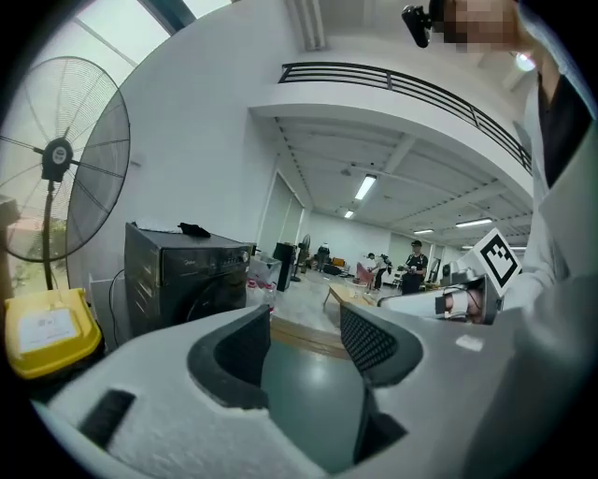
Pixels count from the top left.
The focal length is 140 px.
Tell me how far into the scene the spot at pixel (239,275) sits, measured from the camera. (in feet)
About 2.7 ft from the camera.
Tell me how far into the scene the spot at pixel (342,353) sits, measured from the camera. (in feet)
About 4.0 ft from the camera.
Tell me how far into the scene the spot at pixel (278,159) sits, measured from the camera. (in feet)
About 8.3 ft from the camera.
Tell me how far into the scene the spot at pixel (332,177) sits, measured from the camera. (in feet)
About 11.0 ft from the camera.
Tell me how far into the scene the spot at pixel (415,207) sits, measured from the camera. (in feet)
About 11.2 ft from the camera.
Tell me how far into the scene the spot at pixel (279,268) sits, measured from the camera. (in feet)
About 7.9 ft from the camera.
